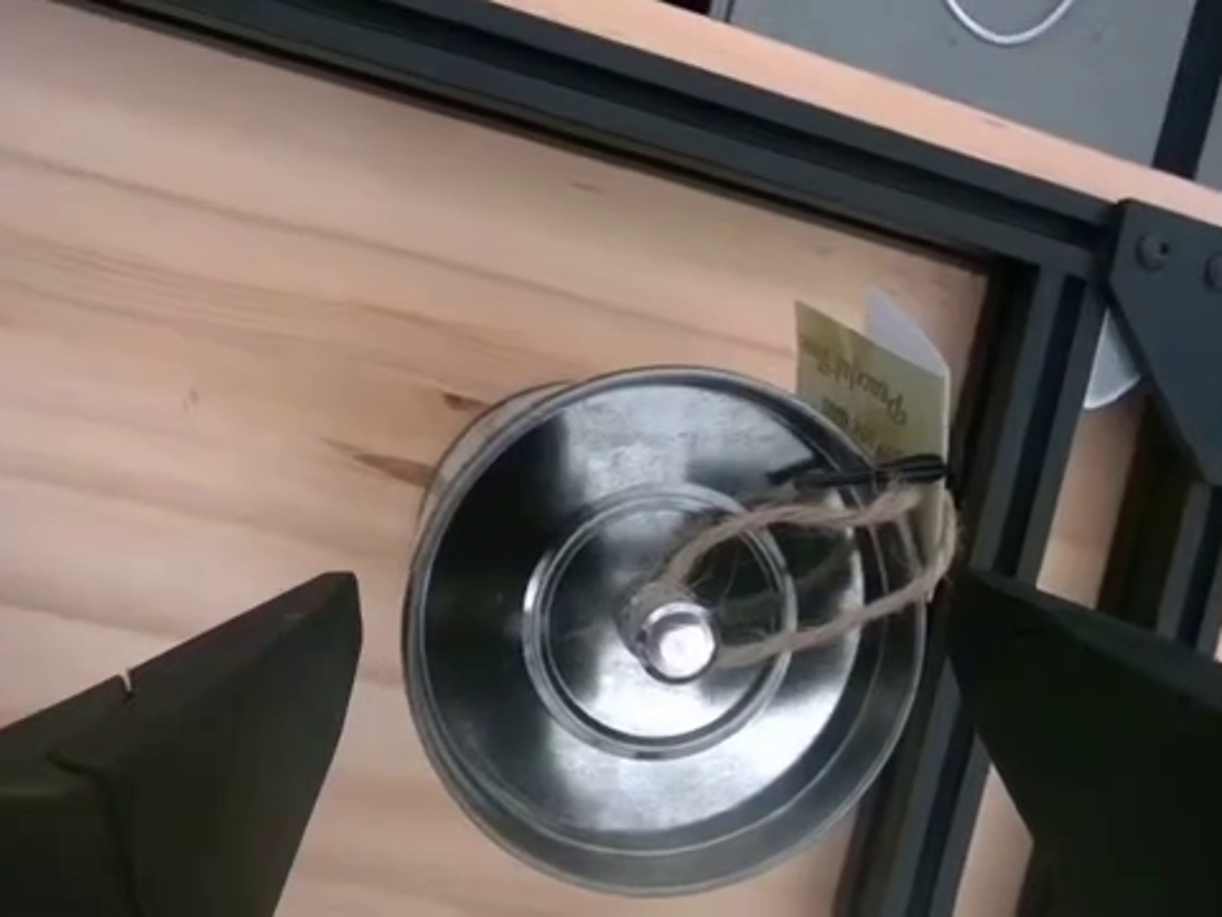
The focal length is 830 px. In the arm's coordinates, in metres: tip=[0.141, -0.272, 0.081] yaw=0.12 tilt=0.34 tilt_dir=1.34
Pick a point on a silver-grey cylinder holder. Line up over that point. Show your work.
Silver-grey cylinder holder: pixel (668, 625)
Going straight down, the gripper lands at: (650, 593)
Offset right in the picture: about 0.002 m
Offset up in the picture: about -0.004 m
Picture right, in the arm's axes = (cos(yaw), sin(yaw)) = (cos(0.12), sin(0.12)) = (0.993, 0.120)
Picture up, in the arm's axes = (-sin(yaw), cos(yaw)) = (-0.120, 0.993)
Move = offset right * picture right + offset up * picture up = 0.002 * (0.993, 0.120) + (-0.004) * (-0.120, 0.993) = (0.002, -0.004) m
New position = tip + move = (0.141, -0.272) + (0.002, -0.004) = (0.143, -0.276) m
Length of the move = sqrt(0.002^2 + (-0.004)^2) = 0.004 m
Lined up to begin with (within 0.02 m)? 0.004 < 0.02, so yes
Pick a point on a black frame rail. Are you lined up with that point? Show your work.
Black frame rail: pixel (1034, 383)
Going straight down, the gripper lands at: (650, 593)
Offset right in the picture: about 0.110 m
Offset up in the picture: about 0.034 m
Picture right, in the arm's axes = (cos(yaw), sin(yaw)) = (cos(0.12), sin(0.12)) = (0.993, 0.120)
Picture up, in the arm's axes = (-sin(yaw), cos(yaw)) = (-0.120, 0.993)
Move = offset right * picture right + offset up * picture up = 0.110 * (0.993, 0.120) + 0.034 * (-0.120, 0.993) = (0.105, 0.047) m
New position = tip + move = (0.141, -0.272) + (0.105, 0.047) = (0.246, -0.225) m
Length of the move = sqrt(0.105^2 + 0.047^2) = 0.115 m
Lined up (within 0.02 m)? 0.115 >= 0.02, so no
